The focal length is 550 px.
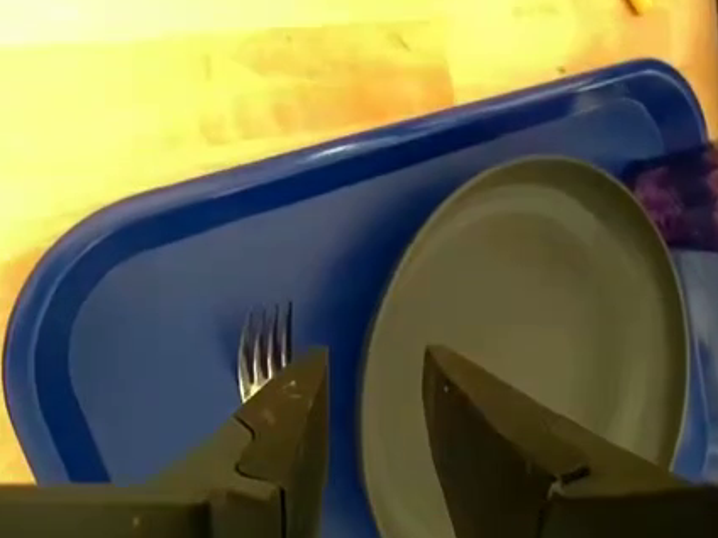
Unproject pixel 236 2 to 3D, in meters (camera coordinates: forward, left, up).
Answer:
(0.237, 0.054, 0.116)

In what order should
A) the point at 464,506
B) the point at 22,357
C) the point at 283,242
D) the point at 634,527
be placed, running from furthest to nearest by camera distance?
the point at 283,242
the point at 22,357
the point at 464,506
the point at 634,527

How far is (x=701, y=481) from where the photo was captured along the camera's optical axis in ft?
1.43

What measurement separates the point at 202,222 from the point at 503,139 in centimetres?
18.3

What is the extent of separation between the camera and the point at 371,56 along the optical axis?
275 mm

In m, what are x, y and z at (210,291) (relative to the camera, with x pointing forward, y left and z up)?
(0.232, 0.064, -0.010)

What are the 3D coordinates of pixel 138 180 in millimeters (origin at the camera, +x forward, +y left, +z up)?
(218, 90, 36)

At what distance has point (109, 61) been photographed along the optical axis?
211 millimetres

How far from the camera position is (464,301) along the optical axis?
30.1 cm

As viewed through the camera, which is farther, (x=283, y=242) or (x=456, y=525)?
(x=283, y=242)

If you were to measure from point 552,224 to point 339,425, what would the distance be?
167mm

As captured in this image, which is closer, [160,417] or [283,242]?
[160,417]

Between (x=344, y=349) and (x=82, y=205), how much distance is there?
0.438 feet

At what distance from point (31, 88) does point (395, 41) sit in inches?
6.71

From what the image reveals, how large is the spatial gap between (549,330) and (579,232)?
0.200ft

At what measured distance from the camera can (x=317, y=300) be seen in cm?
25.9

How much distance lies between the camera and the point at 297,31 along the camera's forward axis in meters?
0.25

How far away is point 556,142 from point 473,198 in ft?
0.31

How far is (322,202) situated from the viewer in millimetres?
260

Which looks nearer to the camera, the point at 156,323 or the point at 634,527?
the point at 634,527

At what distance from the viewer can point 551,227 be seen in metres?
0.32

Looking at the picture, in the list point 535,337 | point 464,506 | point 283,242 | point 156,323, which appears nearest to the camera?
point 464,506

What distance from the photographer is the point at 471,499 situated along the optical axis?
3.15 inches
